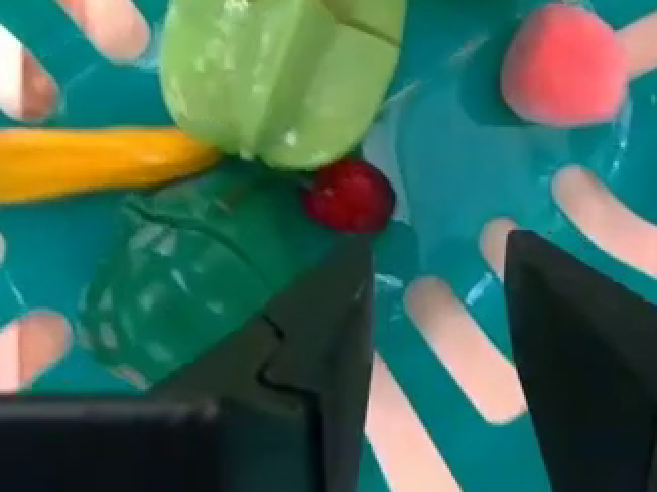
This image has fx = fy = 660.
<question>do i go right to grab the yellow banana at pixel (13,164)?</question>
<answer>No</answer>
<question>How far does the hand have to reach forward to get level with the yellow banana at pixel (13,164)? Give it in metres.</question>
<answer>0.042 m</answer>
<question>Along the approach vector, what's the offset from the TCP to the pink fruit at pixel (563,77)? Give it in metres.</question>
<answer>0.060 m</answer>
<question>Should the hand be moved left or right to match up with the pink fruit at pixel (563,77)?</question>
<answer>Right</answer>
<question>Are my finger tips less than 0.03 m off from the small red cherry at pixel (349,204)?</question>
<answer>No</answer>
